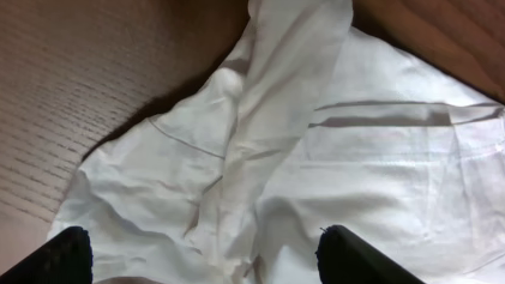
> How far apart are the jaw tips and the white cloth seen at (328, 136)?
136 mm away.
